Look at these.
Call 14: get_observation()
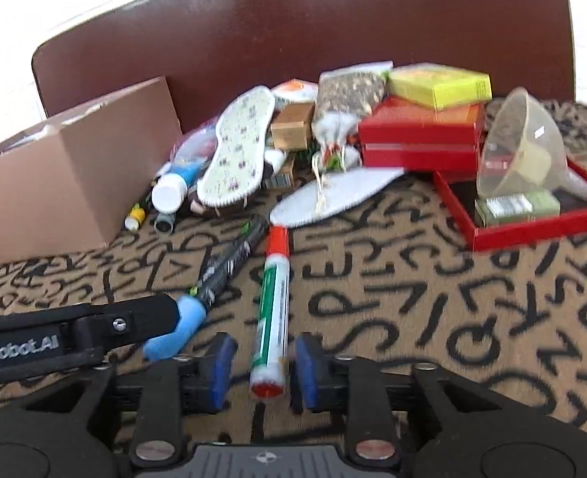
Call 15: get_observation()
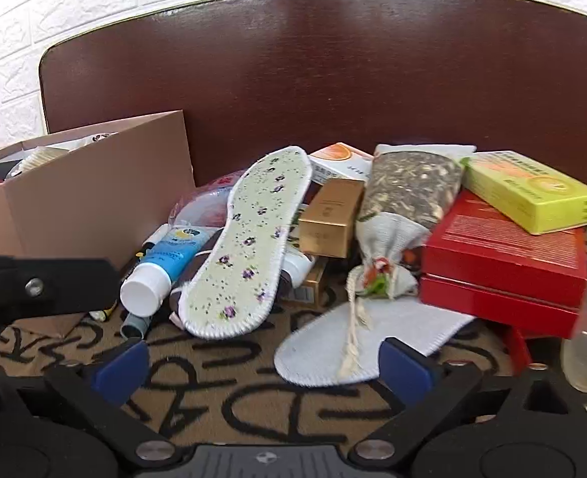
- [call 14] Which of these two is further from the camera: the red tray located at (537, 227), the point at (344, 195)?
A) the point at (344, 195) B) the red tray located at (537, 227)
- A) the point at (344, 195)
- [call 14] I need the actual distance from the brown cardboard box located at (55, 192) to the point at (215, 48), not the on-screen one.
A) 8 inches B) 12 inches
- B) 12 inches
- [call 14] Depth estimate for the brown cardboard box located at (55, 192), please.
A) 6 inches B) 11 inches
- B) 11 inches
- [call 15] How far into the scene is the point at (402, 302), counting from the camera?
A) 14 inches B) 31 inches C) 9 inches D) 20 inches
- C) 9 inches
